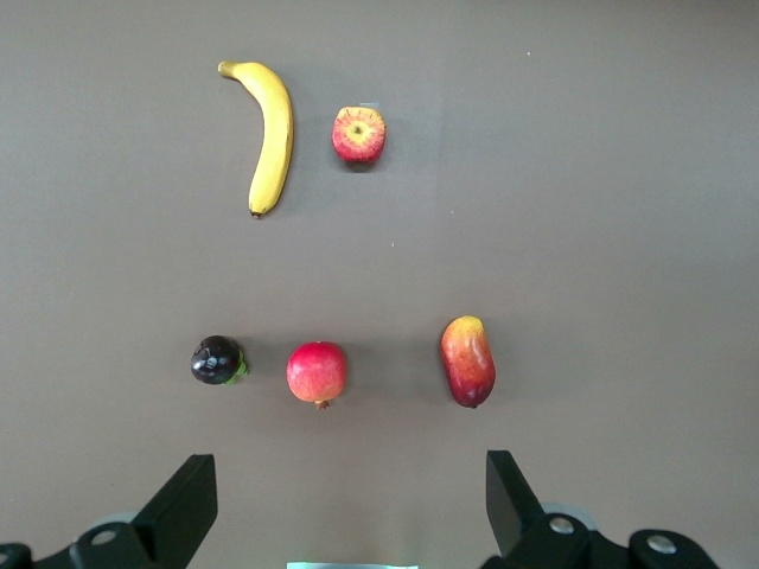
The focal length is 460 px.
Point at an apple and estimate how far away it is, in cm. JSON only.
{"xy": [358, 135], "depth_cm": 53.2}
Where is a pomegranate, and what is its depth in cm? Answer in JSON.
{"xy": [316, 373], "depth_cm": 56.7}
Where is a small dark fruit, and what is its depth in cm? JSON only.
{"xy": [218, 360], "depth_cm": 57.4}
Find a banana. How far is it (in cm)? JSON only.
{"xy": [273, 138], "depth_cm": 55.3}
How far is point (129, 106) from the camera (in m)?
0.575
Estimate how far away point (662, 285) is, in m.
0.628
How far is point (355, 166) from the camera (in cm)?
59.4
